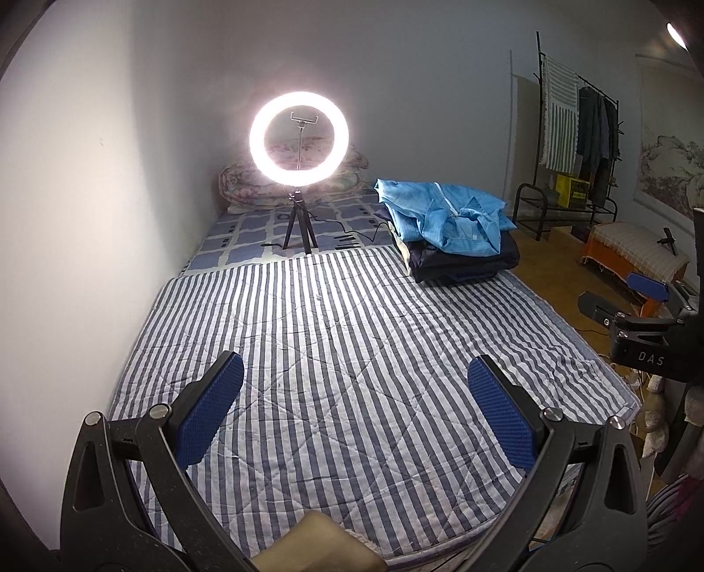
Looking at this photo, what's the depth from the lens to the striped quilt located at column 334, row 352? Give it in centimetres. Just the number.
47.4
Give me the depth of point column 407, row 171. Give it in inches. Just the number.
75.7
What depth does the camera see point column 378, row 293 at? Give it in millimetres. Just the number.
629
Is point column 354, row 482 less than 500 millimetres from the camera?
Yep.
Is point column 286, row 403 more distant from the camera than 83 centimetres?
Nope.
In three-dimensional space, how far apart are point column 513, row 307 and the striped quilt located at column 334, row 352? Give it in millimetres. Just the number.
422
